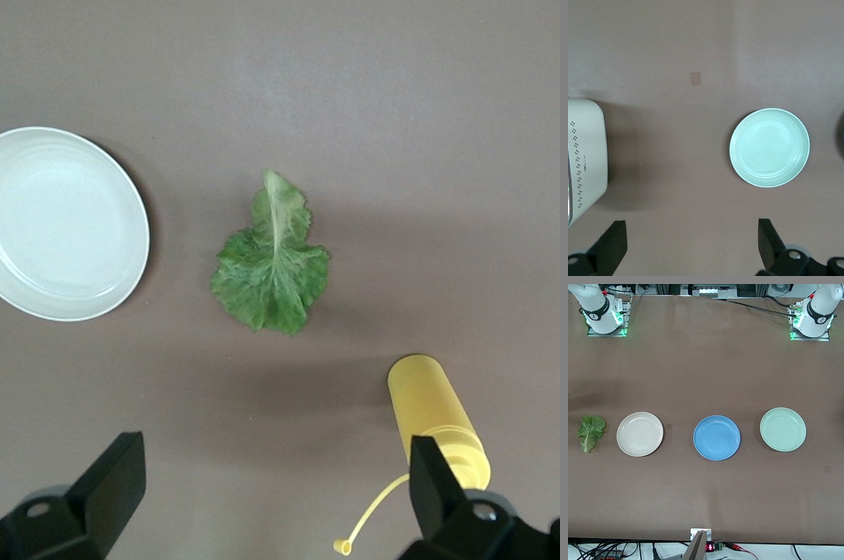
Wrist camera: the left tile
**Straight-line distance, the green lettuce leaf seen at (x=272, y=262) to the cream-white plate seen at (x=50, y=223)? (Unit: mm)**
roughly 238 millimetres

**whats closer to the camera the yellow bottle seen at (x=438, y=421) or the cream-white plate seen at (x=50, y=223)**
the yellow bottle

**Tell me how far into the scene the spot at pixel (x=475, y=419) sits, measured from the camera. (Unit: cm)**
roughly 51.4 centimetres

